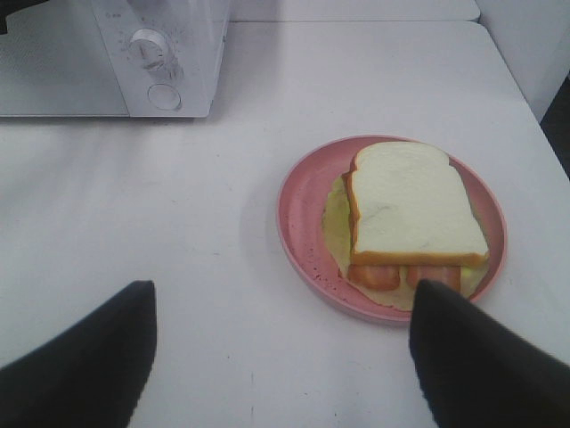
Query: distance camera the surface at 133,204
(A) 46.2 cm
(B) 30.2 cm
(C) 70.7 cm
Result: (A) 46.2 cm
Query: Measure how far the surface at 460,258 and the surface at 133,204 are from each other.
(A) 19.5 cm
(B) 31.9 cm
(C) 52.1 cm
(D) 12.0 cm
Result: (B) 31.9 cm
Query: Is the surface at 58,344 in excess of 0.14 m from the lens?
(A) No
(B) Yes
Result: (A) No
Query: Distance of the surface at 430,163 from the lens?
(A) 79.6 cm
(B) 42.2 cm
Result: (B) 42.2 cm
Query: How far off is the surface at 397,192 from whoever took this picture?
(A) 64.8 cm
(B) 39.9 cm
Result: (B) 39.9 cm
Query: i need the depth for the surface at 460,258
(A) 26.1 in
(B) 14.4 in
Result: (B) 14.4 in
